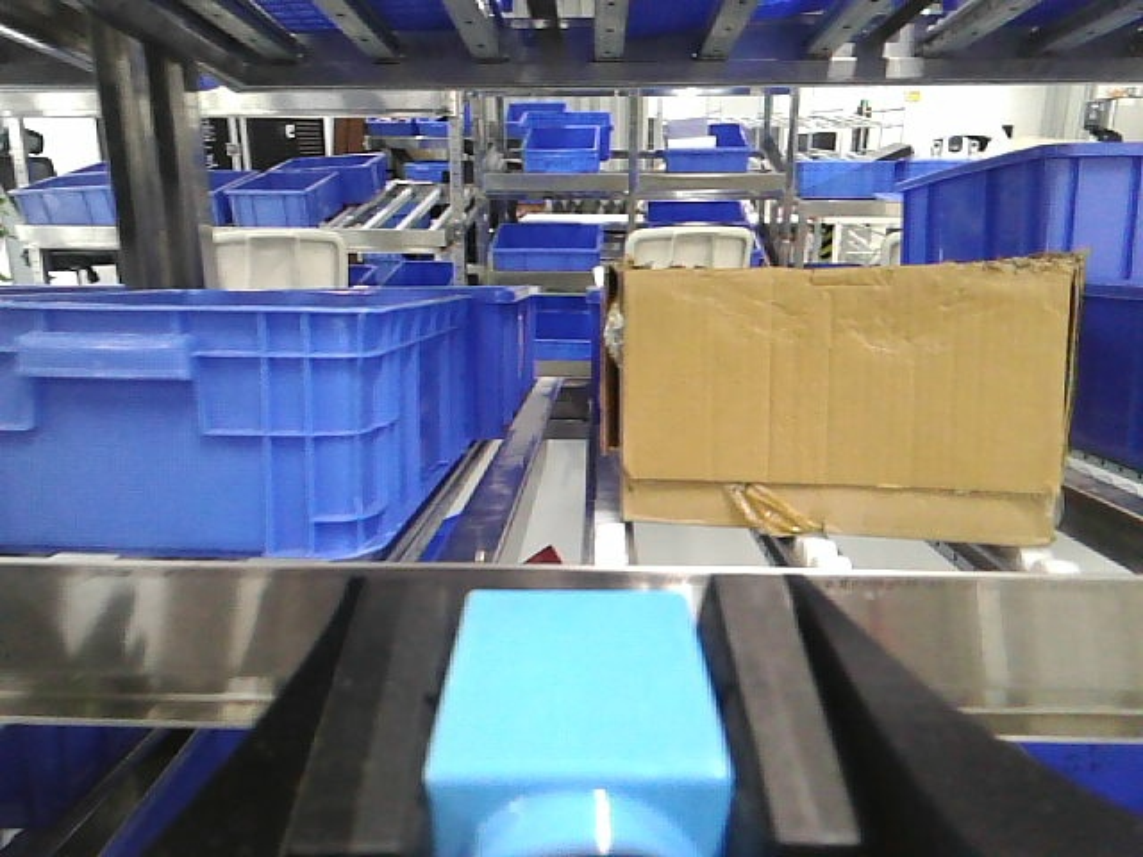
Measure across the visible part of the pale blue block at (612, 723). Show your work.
Physical size ≈ 2.8 cm
Edge pixels: (434, 723), (722, 723)
Apparent size = 722 - 434 = 288 px
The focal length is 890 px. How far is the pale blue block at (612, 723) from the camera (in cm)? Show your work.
Depth = focal length · physical size / apparent size = 890 · 2.8 / 288 = 8.7 cm
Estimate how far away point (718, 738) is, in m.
0.084
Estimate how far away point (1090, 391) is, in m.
0.890
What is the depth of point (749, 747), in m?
0.084
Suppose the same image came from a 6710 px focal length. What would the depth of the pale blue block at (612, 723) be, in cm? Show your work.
Depth = focal length · physical size / apparent size = 6710 · 2.8 / 288 = 65.2 cm
